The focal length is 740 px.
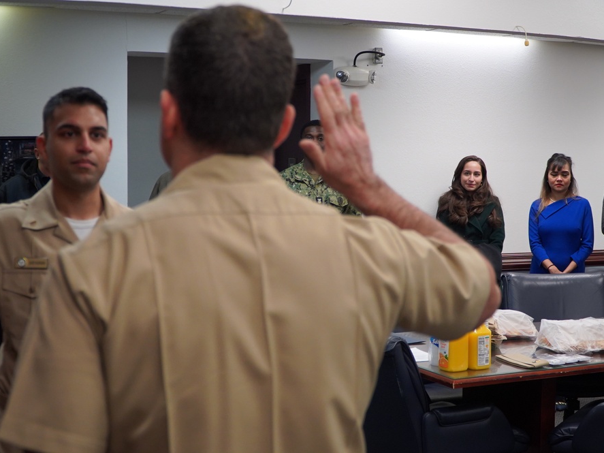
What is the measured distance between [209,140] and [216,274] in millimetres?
190

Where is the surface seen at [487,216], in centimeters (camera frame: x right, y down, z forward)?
(128, -7, 514)

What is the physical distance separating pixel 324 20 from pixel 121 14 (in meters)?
1.44

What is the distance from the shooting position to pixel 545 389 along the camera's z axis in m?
3.23

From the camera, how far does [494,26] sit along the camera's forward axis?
19.7 feet

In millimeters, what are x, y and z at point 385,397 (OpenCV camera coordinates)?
(316, 651, 2835)

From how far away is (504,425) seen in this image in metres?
3.00

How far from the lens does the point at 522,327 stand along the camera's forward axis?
3559 millimetres

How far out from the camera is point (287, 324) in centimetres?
100

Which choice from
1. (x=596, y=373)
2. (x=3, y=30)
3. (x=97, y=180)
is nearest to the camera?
(x=97, y=180)

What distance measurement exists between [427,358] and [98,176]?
1688mm

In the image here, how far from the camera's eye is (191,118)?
3.32 ft

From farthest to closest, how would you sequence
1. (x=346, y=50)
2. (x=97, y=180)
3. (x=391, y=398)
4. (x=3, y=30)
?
(x=346, y=50), (x=3, y=30), (x=391, y=398), (x=97, y=180)

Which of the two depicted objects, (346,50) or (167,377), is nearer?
(167,377)

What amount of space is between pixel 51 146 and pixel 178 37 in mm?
1171

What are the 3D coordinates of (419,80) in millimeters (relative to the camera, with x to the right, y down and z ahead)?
(940, -1175, 5977)

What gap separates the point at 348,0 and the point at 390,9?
0.35m

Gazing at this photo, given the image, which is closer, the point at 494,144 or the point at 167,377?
the point at 167,377

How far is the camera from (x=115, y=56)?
16.6 ft

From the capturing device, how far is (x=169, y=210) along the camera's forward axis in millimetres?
982

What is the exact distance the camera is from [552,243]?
5386 millimetres

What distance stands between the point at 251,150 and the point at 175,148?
0.11m

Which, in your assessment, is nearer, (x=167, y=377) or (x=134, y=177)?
(x=167, y=377)
